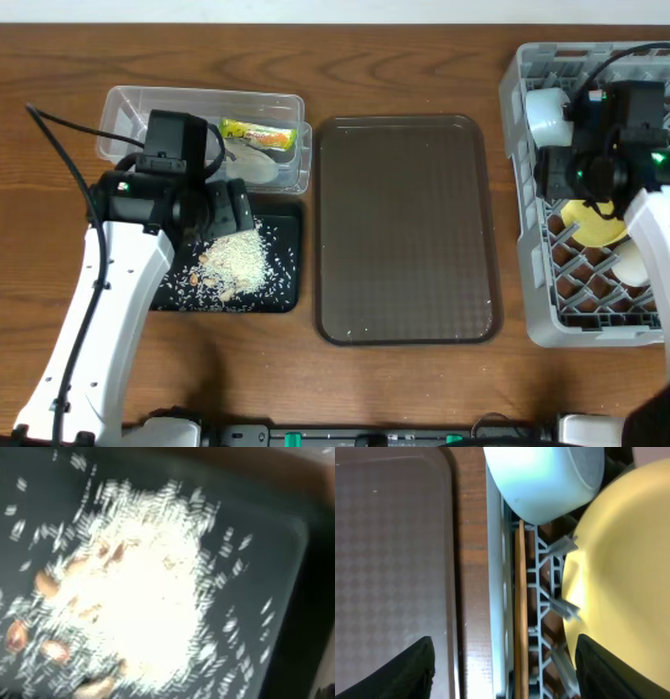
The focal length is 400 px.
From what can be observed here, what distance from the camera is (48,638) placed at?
0.251m

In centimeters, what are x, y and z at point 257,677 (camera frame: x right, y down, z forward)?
(5.9, 7.0, 27.7)

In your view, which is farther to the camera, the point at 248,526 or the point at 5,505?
the point at 248,526

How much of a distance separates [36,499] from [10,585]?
0.056 metres

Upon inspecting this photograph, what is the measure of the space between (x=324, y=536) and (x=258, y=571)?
0.147 feet

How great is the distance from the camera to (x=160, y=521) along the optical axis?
9.81 inches

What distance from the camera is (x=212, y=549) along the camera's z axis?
0.257 m

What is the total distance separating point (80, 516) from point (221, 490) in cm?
8.8

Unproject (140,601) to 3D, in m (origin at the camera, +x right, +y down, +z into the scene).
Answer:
(-0.018, 0.018, 0.254)

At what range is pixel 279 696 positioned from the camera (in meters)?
0.270

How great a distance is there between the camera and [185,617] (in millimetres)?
261

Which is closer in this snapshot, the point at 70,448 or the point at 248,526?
the point at 70,448

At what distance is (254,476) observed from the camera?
256 mm

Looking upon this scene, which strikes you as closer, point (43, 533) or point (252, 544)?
point (43, 533)

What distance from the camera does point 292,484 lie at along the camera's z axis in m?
0.260

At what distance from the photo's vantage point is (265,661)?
0.904 feet

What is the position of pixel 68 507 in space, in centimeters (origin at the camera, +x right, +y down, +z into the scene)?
(-6.2, -4.0, 24.1)

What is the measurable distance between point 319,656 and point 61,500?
0.184 metres

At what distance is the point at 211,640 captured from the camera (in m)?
0.266

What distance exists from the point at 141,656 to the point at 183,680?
0.108 feet

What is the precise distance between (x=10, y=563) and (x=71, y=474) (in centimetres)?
6.7
